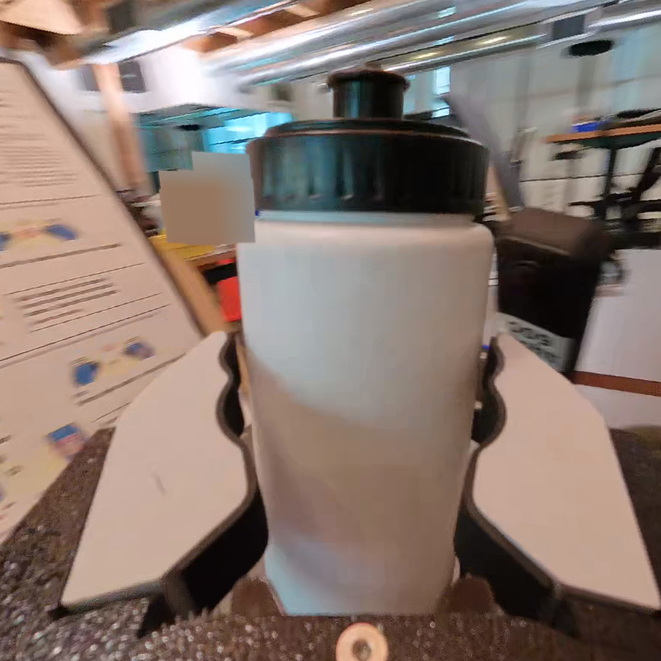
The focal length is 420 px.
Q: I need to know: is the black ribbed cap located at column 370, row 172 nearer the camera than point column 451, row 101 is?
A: yep
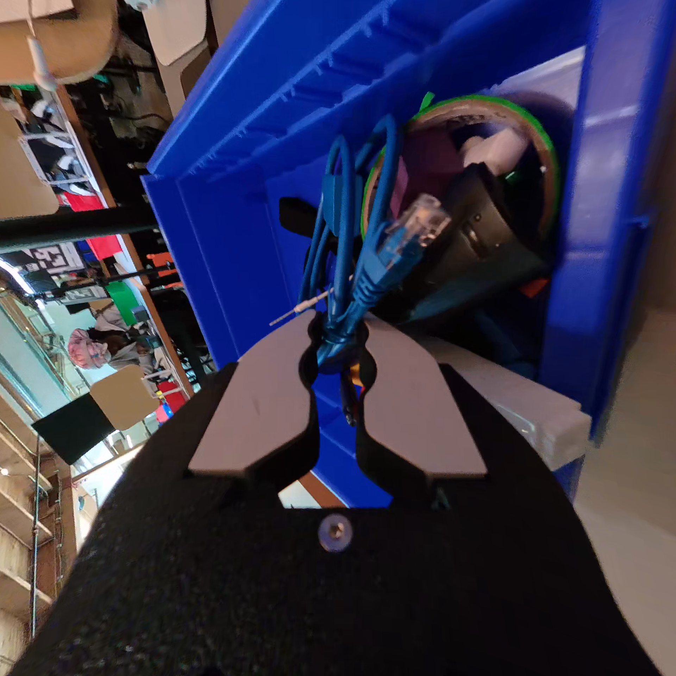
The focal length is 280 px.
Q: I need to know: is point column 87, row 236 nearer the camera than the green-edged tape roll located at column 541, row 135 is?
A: nope
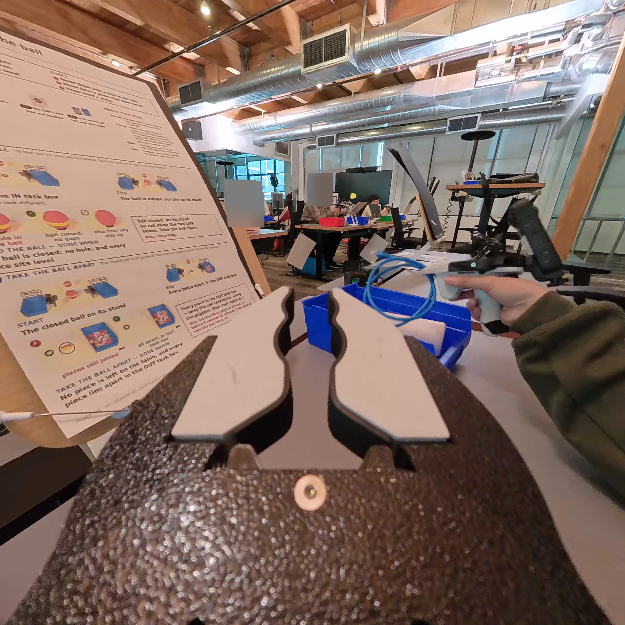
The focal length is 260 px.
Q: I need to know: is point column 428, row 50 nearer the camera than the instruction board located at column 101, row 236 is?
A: nope
